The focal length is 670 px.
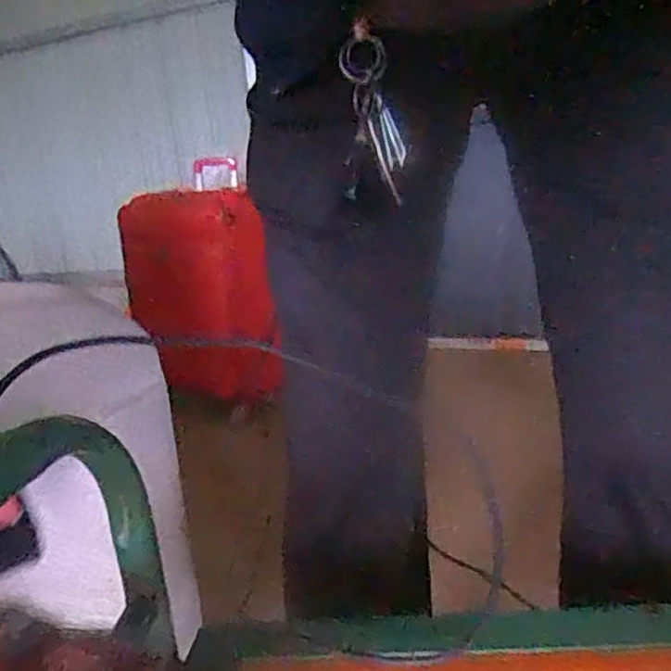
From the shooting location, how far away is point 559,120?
56.2cm

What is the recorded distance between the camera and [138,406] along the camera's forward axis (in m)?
0.677

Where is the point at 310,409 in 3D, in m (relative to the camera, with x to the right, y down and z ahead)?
(-0.021, 0.060, 0.545)

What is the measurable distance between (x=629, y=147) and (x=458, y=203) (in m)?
0.144

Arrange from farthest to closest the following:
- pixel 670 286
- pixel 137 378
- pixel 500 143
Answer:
1. pixel 137 378
2. pixel 500 143
3. pixel 670 286

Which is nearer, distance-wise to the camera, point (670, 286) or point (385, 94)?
point (385, 94)

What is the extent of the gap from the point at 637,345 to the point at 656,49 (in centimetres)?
23.0

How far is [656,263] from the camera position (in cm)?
53.3

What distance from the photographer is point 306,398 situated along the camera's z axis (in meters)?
0.548

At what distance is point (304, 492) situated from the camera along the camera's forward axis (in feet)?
1.791

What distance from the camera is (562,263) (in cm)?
57.5

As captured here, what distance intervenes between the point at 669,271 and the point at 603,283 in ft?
0.167

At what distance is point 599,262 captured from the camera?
0.560 m

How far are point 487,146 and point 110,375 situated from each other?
0.412 meters

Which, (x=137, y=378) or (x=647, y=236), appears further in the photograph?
(x=137, y=378)

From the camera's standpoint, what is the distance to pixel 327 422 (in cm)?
54.2

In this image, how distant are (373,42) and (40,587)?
0.395 metres

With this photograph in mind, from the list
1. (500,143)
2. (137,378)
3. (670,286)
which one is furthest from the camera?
(137,378)

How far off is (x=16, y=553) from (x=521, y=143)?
0.488 metres

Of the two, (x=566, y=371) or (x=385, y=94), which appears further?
(x=566, y=371)

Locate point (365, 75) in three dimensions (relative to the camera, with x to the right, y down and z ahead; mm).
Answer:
(21, -185, 476)

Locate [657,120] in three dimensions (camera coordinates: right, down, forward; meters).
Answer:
(0.252, -0.168, 0.521)

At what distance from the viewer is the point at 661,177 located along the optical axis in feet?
1.726
